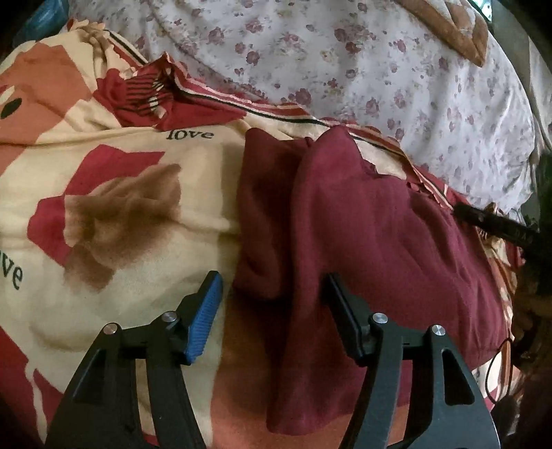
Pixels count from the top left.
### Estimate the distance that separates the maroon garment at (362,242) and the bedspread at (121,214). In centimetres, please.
16.1 centimetres

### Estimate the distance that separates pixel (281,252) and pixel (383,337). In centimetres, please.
7.2 centimetres

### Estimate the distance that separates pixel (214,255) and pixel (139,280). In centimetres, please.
4.9 centimetres

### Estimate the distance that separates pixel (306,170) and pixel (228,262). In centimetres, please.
7.8 centimetres

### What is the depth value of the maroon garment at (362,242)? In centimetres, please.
13.0 centimetres

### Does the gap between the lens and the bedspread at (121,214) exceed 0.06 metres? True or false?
true

